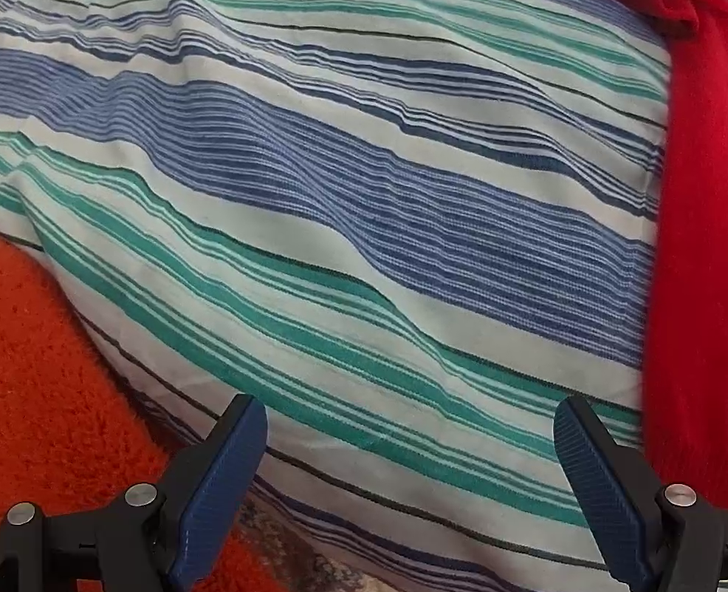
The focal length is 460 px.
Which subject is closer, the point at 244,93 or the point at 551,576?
the point at 551,576

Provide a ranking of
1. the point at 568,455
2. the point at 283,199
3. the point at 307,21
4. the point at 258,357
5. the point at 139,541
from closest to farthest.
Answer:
the point at 139,541, the point at 568,455, the point at 258,357, the point at 283,199, the point at 307,21

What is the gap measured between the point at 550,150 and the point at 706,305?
9.1 centimetres

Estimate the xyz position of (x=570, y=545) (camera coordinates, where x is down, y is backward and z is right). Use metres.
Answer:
(0.082, -0.120, 0.064)

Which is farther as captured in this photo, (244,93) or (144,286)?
(244,93)

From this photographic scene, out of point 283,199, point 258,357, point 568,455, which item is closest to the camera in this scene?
point 568,455

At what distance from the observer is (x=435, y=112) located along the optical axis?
182 mm

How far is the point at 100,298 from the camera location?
14.5 centimetres

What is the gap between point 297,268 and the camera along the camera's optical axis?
0.15m

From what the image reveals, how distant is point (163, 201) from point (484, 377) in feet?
0.45

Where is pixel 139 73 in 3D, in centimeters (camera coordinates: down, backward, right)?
(-11.9, -20.7, -12.6)

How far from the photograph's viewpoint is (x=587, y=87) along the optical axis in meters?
0.18

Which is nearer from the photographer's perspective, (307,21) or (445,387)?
(445,387)

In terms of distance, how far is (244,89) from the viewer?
0.18m

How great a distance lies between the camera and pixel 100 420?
125 millimetres

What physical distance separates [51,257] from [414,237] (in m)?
0.15

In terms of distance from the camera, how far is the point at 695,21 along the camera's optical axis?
17.6cm

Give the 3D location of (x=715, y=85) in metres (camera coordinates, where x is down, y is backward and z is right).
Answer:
(-0.113, -0.170, 0.185)

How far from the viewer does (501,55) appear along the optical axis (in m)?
0.19

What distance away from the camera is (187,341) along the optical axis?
0.14m

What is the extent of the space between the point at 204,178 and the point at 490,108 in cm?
12.3

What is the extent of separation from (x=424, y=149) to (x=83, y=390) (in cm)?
15.6

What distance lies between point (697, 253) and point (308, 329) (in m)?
0.15
